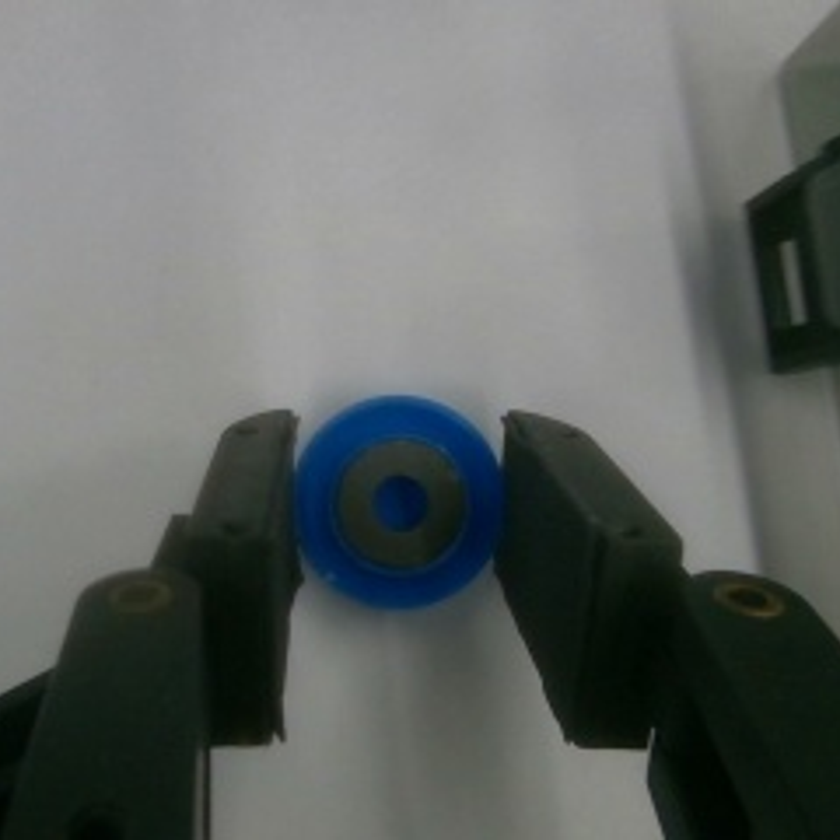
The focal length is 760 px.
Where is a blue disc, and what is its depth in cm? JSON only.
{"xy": [397, 488], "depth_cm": 8.9}
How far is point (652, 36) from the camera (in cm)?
12.4
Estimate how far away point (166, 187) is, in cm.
12.2
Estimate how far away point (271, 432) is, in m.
0.09
